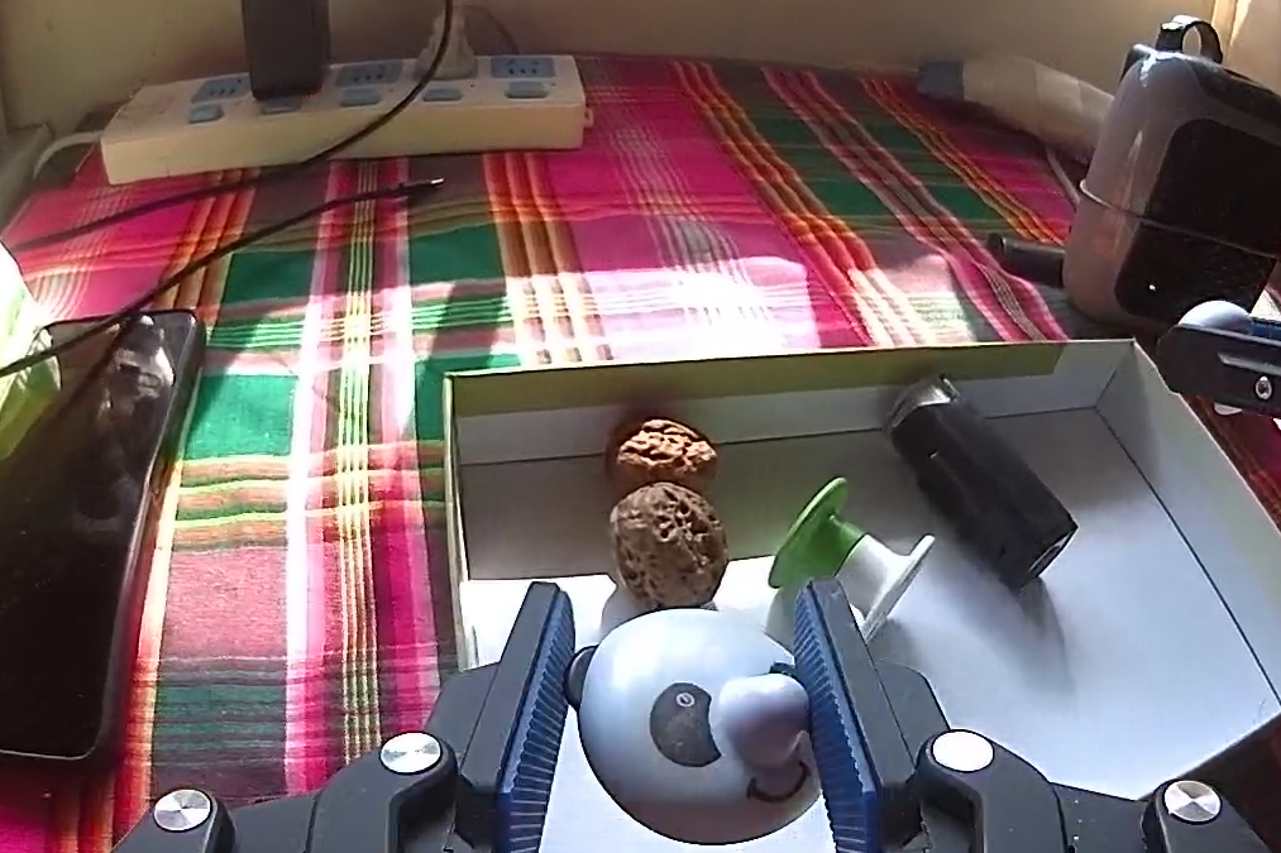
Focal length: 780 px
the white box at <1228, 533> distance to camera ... 21.5 centimeters.
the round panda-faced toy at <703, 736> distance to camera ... 10.2 centimeters.
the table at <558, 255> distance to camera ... 29.9 centimeters.
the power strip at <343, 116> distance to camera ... 33.1 centimeters.
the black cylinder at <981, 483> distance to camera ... 21.0 centimeters.
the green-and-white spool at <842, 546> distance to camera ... 18.6 centimeters.
